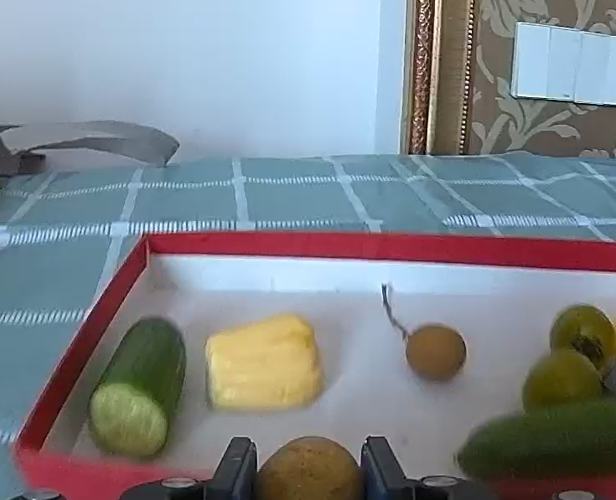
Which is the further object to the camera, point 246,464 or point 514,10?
point 514,10

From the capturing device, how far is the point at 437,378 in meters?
0.274

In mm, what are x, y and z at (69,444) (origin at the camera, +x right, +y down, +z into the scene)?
(-92, 73, 220)

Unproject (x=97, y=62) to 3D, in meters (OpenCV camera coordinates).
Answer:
(-0.246, -0.225, 0.689)

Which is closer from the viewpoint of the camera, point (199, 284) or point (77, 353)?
point (77, 353)

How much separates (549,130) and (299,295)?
506 mm

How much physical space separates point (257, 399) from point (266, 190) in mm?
284

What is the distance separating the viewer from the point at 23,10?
2.119 ft

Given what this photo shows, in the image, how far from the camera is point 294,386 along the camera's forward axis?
254 millimetres

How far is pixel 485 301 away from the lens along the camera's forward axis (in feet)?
1.125

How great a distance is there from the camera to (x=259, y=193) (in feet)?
1.662

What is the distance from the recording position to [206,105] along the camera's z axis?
734 millimetres

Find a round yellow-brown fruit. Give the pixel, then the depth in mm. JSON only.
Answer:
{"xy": [307, 496], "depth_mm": 124}

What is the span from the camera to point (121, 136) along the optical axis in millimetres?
539

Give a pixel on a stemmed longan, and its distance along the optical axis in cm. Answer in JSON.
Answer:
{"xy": [434, 351], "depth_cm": 27.2}

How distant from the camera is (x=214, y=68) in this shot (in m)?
0.718

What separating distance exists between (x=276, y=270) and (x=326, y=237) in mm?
34

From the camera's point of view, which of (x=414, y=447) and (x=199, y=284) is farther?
(x=199, y=284)

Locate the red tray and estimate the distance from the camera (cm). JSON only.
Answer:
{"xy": [399, 246], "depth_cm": 35.1}

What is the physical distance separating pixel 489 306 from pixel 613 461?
149mm
